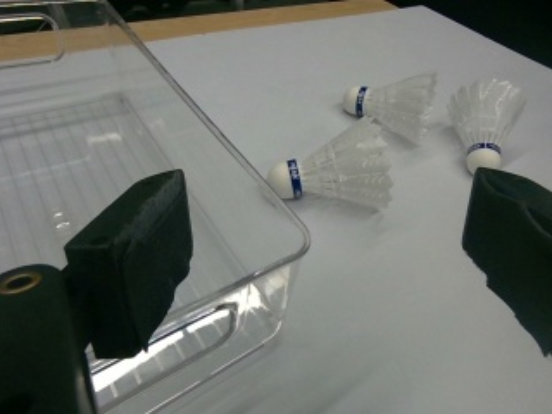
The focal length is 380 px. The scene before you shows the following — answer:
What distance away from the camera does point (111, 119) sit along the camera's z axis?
12.06 inches

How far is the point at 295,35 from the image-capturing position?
48.0cm

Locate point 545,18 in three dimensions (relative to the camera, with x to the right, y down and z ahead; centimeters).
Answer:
(41.9, -29.3, 54.8)

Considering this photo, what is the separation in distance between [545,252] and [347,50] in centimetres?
44.7

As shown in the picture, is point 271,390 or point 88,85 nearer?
point 271,390

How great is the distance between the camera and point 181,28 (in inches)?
18.46

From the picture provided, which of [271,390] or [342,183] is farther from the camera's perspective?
[342,183]

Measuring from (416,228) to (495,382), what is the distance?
0.349 ft

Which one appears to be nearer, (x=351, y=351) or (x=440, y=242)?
(x=351, y=351)

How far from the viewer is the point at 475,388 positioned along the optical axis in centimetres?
18.5

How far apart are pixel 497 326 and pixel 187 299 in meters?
0.179

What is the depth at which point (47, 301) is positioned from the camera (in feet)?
0.209

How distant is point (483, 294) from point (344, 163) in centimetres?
12.1

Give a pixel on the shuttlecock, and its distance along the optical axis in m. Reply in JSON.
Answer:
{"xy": [333, 164], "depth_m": 0.245}

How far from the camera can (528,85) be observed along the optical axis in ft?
1.525

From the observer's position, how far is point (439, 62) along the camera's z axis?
0.478m

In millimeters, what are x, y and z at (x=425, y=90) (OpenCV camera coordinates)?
(121, -95, 295)

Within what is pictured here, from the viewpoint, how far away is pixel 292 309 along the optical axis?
0.207 meters
